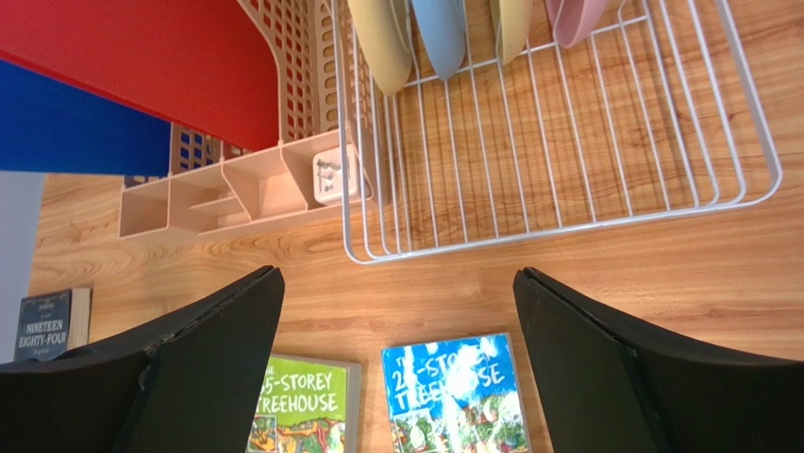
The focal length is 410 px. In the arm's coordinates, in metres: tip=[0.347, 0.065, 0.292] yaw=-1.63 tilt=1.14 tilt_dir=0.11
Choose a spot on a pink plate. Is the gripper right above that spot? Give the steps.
Pink plate: at (568, 30)
Spot straight below the gripper: (497, 301)
Offset right in the picture ≈ 0.087 m
Offset up in the picture ≈ 0.229 m
Picture right, in the arm's axes = (cos(yaw), sin(yaw)) = (cos(-1.63), sin(-1.63)) = (-0.059, -0.998)
Picture up, in the arm's axes = (-sin(yaw), cos(yaw)) = (0.998, -0.059)
Move = offset right × picture right + offset up × picture up = 0.087 × (-0.059, -0.998) + 0.229 × (0.998, -0.059) = (0.223, -0.100) m
Goal = tip + move = (0.347, 0.065) + (0.223, -0.100) = (0.570, -0.035) m
Length of the move = √(0.223² + (-0.100)²) = 0.244 m
Lined up (within 0.02 m)? 0.244 ≥ 0.02, so no
